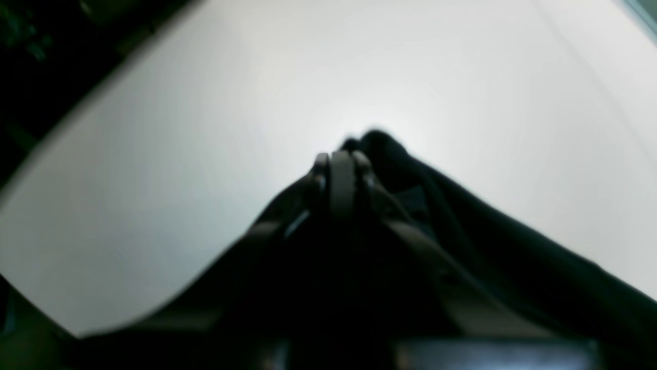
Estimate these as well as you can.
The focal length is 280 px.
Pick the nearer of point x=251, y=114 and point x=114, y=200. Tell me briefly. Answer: Going with point x=114, y=200.
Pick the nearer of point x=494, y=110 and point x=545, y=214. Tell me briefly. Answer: Going with point x=545, y=214.
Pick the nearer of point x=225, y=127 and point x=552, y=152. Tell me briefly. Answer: Going with point x=225, y=127.
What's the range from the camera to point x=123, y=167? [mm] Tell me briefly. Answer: The camera is 190 mm from point x=123, y=167.
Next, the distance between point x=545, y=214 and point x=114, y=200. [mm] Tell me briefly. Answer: That's roughly 325 mm.
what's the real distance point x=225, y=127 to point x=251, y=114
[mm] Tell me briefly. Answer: That's roughly 23 mm.
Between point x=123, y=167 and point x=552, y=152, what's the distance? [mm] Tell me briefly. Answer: Around 358 mm, point to point.
